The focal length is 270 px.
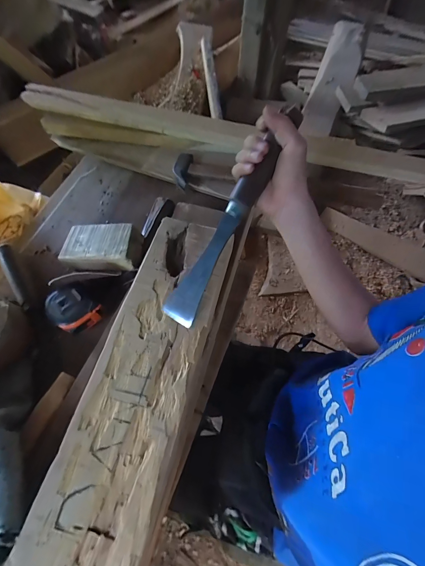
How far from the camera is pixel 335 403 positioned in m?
0.27

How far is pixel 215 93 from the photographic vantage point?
62.65 inches

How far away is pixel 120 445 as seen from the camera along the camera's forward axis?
26.1cm

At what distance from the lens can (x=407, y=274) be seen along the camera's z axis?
122.0 centimetres

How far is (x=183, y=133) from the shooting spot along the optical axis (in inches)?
19.64

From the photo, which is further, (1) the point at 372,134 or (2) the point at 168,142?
(1) the point at 372,134

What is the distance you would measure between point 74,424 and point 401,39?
2.47 metres

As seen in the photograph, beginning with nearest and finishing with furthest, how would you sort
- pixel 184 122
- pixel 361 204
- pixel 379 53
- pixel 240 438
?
1. pixel 240 438
2. pixel 361 204
3. pixel 184 122
4. pixel 379 53

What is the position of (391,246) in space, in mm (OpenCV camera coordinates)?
(871, -179, 1297)

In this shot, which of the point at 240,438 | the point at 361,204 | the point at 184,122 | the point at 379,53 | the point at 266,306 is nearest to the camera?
the point at 240,438

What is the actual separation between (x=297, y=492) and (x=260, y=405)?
137 millimetres

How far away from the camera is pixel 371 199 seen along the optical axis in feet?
1.45

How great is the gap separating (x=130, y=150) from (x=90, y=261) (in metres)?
0.27

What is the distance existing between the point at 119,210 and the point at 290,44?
6.692ft

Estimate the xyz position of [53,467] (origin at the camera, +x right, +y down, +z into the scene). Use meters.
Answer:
(-0.150, 0.174, 0.251)

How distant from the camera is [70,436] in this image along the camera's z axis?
0.26 m

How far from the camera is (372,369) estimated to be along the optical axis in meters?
0.23

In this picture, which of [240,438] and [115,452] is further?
[240,438]

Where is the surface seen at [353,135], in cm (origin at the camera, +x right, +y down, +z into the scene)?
(80.0, -84.0, 151.5)

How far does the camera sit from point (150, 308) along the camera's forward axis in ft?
1.07

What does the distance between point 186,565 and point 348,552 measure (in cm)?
96.0

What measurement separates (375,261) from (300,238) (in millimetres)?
1182

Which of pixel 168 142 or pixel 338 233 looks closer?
pixel 168 142
